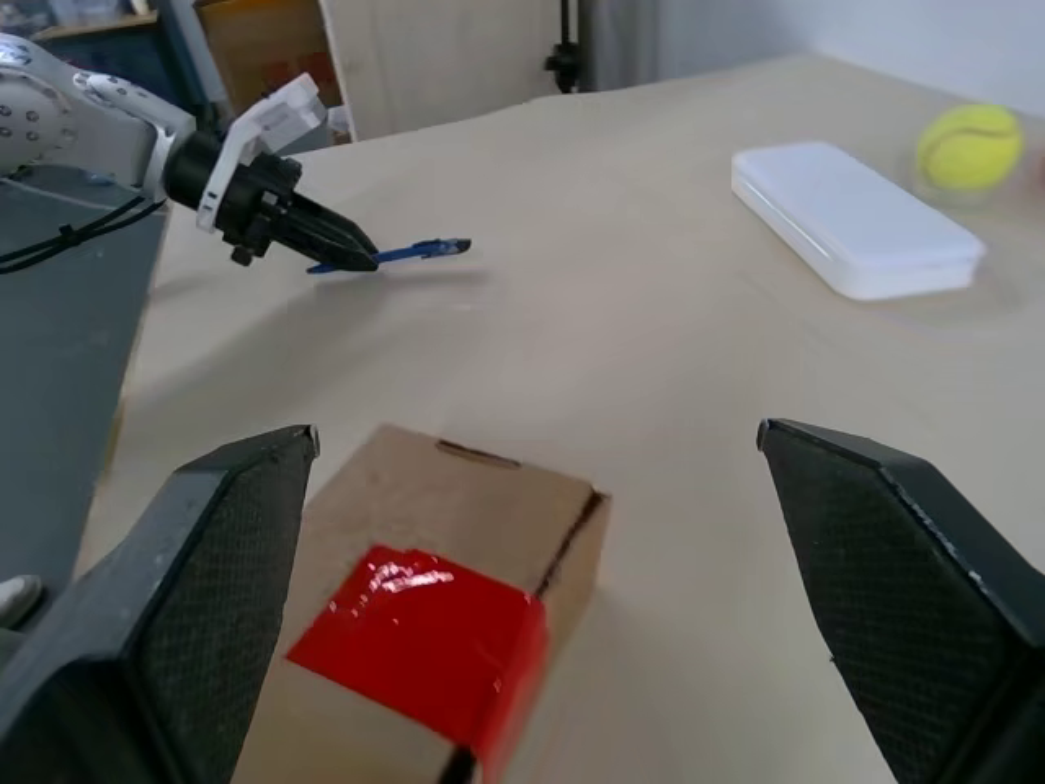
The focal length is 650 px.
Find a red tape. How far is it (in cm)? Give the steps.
Position in the image: (430, 637)
Opposite edges: (396, 711), (481, 575)
Apparent span = √((481 - 396)² + (711 - 575)²) = 160 px
Physical span ≈ 4.1 cm
Distance = focal length × physical span / apparent span = 650 × 4.1 / 160 = 16.7 cm
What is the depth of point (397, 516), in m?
0.201
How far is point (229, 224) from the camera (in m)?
0.387
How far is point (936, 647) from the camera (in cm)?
6.3
